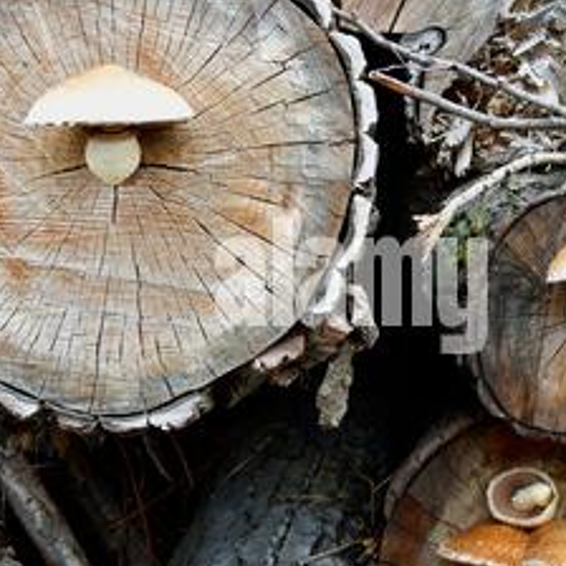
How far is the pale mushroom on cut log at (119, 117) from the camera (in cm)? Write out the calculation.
Edges: (37, 97), (137, 171)
Actual size ≈ 21.8 cm
Size in pixels = √((137 - 37)² + (171 - 97)²) = 124 px
Focal length ≈ 1290 px
Distance from the camera = focal length × actual size / size in pixels = 1290 × 21.8 / 124 = 226.8 cm
